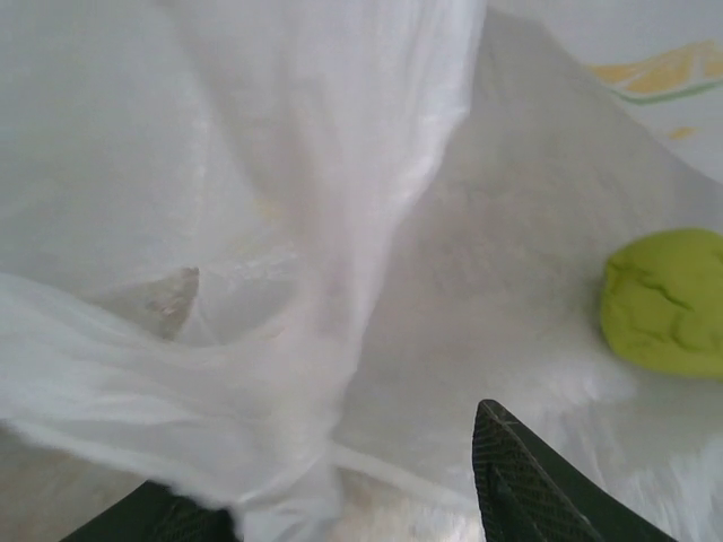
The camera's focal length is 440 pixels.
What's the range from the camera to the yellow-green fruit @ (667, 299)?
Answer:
19.3 centimeters
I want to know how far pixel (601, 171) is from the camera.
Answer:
28.1 centimeters
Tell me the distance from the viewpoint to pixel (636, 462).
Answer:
21.3 centimeters
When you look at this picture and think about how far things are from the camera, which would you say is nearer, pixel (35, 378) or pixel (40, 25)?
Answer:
Pixel (35, 378)
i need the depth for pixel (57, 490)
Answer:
13.8 centimeters
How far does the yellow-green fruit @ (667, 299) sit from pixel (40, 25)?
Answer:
29.8 centimeters
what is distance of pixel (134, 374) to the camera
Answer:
15.5 centimeters
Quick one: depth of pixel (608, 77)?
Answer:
32.2 centimeters
